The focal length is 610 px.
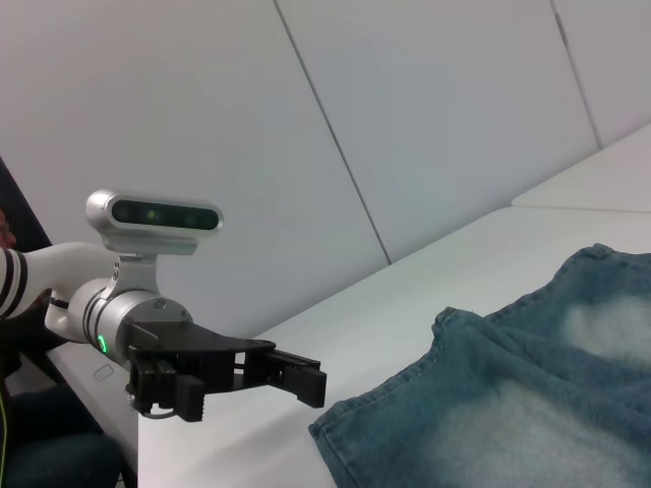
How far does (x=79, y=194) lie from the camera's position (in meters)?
0.784

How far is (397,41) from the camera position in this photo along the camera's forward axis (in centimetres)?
87.4

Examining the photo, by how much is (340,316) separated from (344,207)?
0.587 feet

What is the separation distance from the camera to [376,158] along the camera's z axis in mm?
892

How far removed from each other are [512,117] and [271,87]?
0.367m

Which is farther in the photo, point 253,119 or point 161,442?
point 253,119

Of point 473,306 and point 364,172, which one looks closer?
point 473,306

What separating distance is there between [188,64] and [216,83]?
0.135 ft

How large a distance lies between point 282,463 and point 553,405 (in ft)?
0.755

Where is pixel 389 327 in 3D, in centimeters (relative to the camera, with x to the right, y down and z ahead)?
(6.4, 9.2, 68.4)

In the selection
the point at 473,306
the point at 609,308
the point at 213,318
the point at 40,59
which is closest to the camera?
the point at 609,308

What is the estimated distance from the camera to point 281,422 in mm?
580

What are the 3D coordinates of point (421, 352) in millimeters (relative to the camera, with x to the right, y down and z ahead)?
(86, 103, 592)

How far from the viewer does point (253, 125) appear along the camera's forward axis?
2.751 feet

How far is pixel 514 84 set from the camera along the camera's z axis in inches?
36.44

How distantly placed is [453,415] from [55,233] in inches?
22.17

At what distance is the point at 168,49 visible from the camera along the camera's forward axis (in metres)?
0.794

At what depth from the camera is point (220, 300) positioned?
0.856 m

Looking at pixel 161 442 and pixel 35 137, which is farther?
pixel 35 137

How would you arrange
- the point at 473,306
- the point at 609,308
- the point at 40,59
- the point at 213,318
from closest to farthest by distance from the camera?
the point at 609,308 < the point at 473,306 < the point at 40,59 < the point at 213,318

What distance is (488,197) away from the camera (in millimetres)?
945

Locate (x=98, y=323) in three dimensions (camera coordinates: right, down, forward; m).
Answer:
(-0.181, 0.061, 0.480)

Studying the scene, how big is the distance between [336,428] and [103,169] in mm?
477
